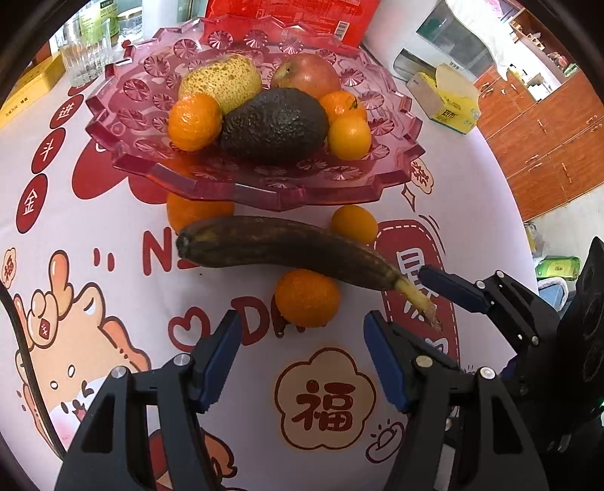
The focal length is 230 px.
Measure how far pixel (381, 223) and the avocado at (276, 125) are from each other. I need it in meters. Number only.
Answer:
0.128
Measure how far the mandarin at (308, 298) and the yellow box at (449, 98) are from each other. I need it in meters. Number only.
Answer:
0.422
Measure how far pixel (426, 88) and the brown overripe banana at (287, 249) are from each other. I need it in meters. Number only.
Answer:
0.409
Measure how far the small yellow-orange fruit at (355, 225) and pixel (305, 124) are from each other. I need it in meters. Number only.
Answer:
0.077
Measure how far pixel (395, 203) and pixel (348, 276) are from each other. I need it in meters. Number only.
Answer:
0.120
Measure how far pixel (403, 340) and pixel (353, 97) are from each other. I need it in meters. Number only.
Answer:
0.172
